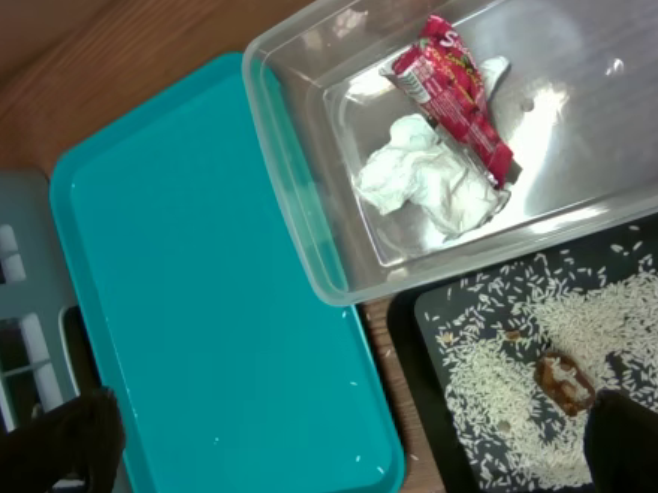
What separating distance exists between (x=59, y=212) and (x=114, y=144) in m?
0.10

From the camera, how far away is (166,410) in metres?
0.50

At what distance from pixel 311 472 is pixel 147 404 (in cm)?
19.4

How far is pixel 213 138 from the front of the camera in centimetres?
45.8

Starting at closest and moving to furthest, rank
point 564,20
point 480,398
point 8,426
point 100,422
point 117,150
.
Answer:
1. point 100,422
2. point 564,20
3. point 480,398
4. point 8,426
5. point 117,150

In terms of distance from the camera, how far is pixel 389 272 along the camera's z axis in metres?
0.39

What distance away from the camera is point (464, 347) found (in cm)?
37.0

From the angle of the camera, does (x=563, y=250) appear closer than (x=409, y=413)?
Yes

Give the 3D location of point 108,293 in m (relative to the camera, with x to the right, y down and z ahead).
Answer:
(-0.235, 0.050, 0.529)

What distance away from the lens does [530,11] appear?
1.090 ft

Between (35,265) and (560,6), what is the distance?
21.16 inches

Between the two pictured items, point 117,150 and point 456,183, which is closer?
point 456,183

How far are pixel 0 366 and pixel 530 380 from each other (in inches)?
18.18

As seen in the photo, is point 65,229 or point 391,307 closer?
point 391,307

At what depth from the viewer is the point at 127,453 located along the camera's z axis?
514 mm

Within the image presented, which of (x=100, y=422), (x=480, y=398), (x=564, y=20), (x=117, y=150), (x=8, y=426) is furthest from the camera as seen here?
(x=117, y=150)

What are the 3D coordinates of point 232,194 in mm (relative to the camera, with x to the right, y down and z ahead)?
(-88, -48, 453)

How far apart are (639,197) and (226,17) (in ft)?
1.23

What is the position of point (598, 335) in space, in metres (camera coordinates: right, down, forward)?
(0.188, 0.062, 0.329)

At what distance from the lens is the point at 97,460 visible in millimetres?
89

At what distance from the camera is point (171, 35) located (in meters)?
0.47

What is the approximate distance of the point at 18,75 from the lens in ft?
1.88
